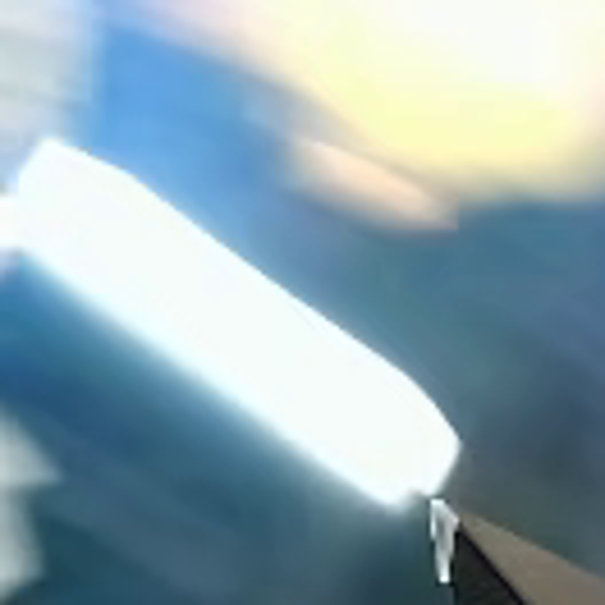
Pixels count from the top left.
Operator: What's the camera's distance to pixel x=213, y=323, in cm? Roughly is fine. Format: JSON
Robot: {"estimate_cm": 38}
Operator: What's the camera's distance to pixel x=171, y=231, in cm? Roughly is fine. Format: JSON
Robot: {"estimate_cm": 37}
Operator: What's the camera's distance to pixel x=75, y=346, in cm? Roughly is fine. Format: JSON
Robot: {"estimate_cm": 35}
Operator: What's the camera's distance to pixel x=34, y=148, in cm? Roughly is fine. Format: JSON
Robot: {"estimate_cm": 35}
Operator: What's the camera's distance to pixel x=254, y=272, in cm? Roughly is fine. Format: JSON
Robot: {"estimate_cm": 39}
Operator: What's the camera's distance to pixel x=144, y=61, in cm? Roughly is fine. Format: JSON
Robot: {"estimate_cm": 36}
